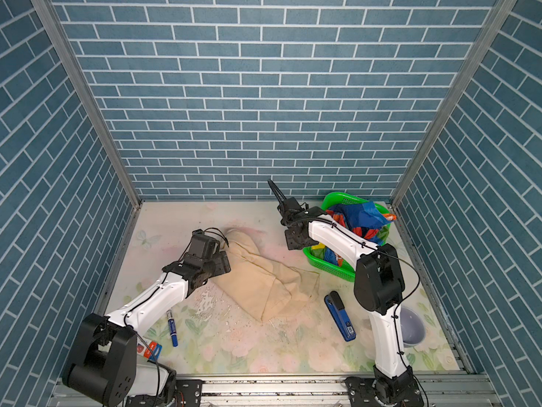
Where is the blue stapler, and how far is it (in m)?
(335, 303), 0.880 m
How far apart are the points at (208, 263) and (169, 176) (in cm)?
57.9
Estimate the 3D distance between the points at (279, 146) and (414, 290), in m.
0.708
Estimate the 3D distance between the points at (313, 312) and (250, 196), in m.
0.606
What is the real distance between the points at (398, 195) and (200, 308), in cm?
99.5
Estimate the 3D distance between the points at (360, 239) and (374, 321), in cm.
18.7
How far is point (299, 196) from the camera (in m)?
1.276
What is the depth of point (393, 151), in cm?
107.3
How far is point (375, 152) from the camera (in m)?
1.090
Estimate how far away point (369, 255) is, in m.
0.579
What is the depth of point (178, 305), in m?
0.923
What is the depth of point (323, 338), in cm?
85.9
